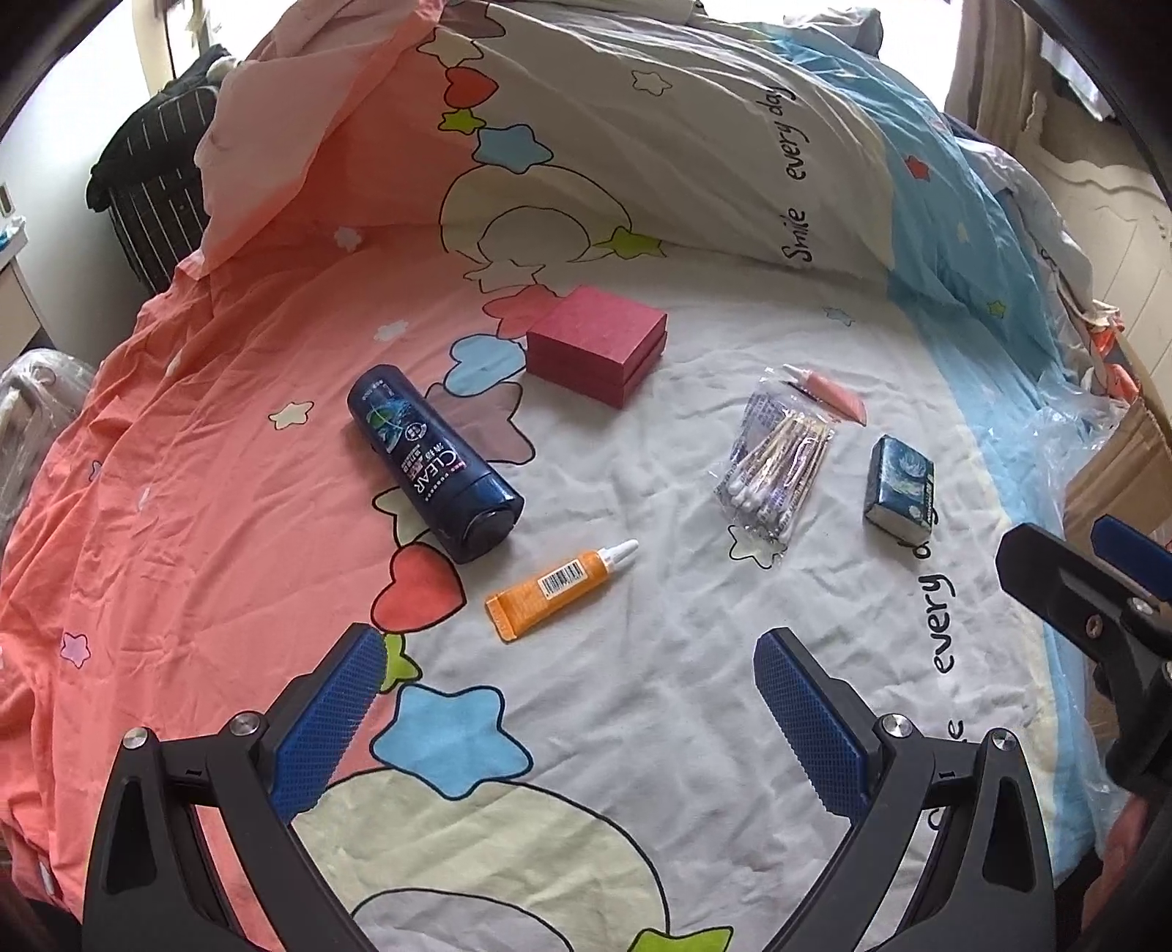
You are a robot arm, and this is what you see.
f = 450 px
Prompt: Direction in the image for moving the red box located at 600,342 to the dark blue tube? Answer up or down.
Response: Down

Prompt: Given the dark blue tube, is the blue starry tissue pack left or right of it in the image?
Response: Right

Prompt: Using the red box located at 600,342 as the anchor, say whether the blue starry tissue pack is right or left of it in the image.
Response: Right

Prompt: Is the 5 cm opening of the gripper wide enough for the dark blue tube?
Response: Yep

